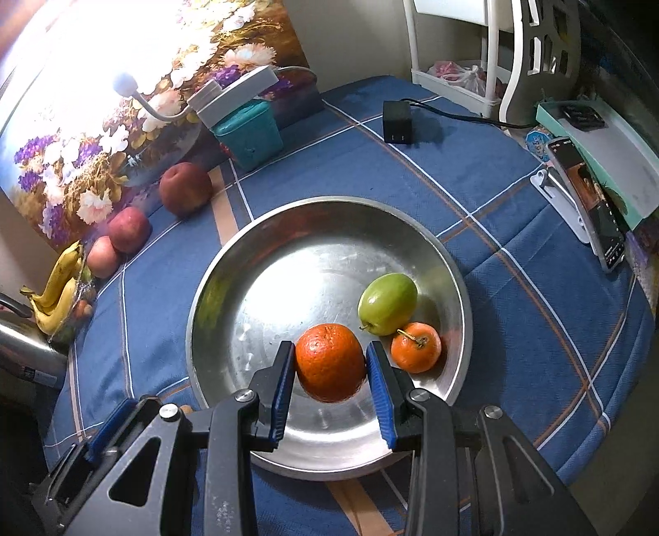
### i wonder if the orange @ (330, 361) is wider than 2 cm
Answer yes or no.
yes

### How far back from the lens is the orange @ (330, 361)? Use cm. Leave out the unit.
10.4

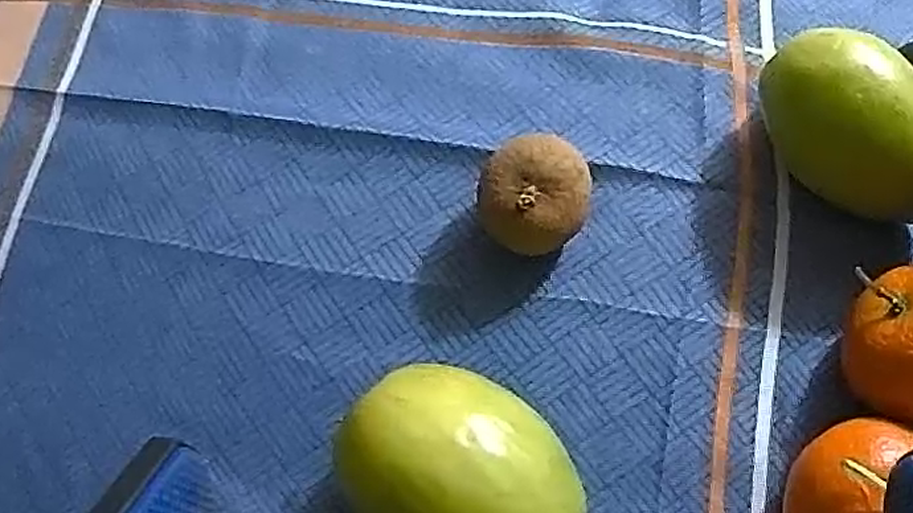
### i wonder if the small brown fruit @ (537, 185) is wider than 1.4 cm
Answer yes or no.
yes

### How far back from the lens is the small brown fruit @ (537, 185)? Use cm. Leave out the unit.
17.5

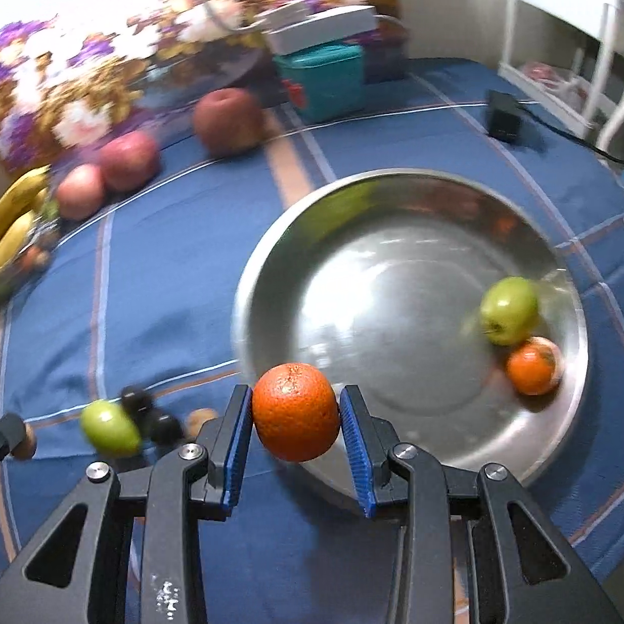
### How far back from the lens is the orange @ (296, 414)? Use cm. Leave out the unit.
10.4

